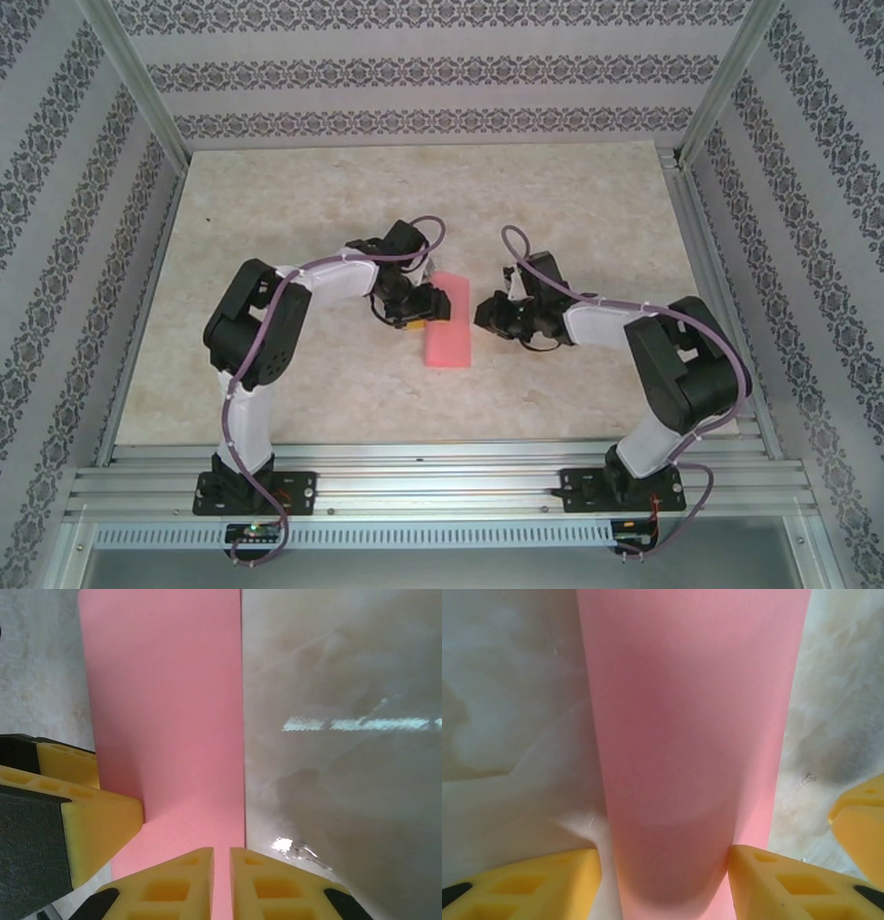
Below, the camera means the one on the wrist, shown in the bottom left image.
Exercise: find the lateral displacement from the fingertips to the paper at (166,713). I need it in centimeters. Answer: 2.7 to the left
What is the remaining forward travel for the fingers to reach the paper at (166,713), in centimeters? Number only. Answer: 6.0
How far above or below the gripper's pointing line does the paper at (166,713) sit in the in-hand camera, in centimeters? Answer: 3.4 up
